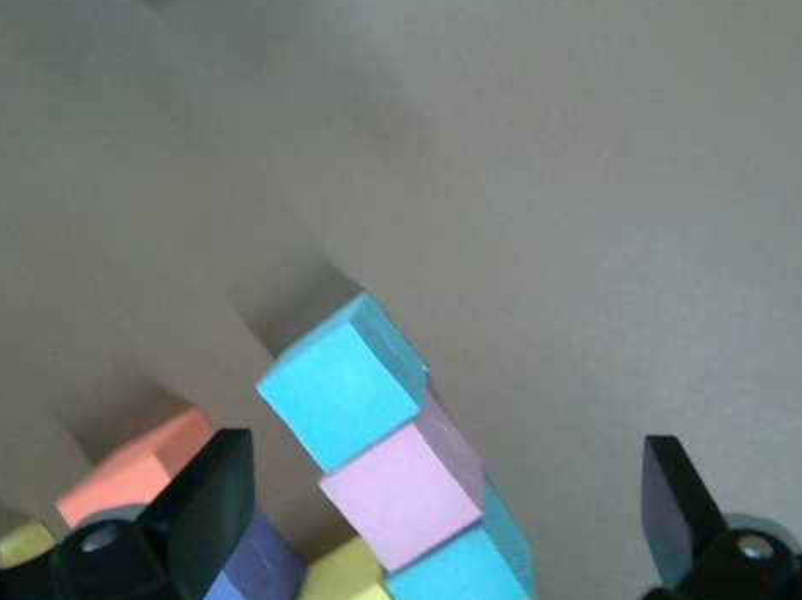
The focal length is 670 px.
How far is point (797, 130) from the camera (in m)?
0.379
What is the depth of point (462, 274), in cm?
38.4
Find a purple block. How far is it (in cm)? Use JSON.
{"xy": [255, 588], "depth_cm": 35.3}
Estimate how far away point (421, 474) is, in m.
0.334
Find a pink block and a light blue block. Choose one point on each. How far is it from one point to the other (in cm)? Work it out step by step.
Pink block: at (411, 493), depth ≈ 33.6 cm
Light blue block: at (346, 383), depth ≈ 32.7 cm
Offset across the image ≈ 6.6 cm
Depth offset = 33.6 - 32.7 = 0.9 cm
Distance = √(offset across the image² + depth offset²) = √(6.6² + 0.9²) = 6.7 cm
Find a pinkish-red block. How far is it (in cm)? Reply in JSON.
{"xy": [130, 477], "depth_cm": 33.3}
